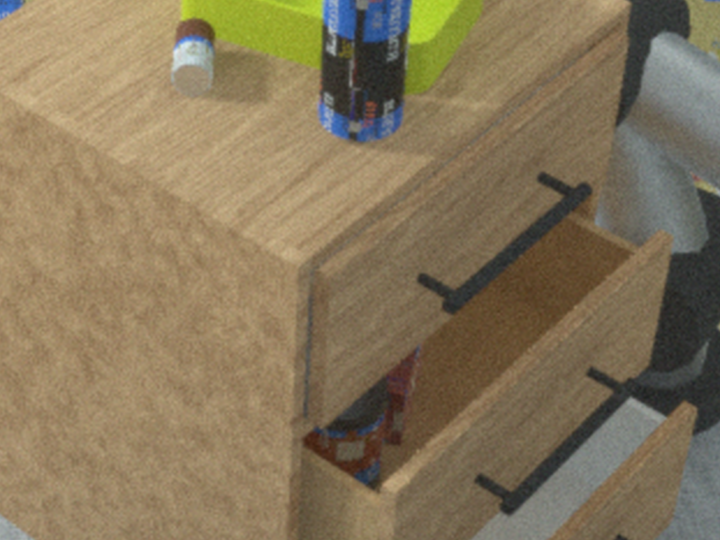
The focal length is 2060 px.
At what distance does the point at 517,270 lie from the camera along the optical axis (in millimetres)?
1589

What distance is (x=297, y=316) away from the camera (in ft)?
4.03

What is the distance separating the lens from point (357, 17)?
121.7cm

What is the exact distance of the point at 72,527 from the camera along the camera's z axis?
61.29 inches

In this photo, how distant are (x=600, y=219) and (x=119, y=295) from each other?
0.47m

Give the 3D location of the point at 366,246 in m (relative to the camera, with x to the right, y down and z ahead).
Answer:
(0.004, -0.014, 1.236)

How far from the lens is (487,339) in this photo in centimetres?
157.5

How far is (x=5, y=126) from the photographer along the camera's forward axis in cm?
132.4

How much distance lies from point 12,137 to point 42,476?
326 mm

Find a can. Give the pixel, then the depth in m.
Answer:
(364, 31), 1.224 m

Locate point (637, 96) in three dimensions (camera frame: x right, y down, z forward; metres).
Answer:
(0.208, -0.130, 1.557)

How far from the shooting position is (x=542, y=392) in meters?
1.41

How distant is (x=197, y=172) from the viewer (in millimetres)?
1259
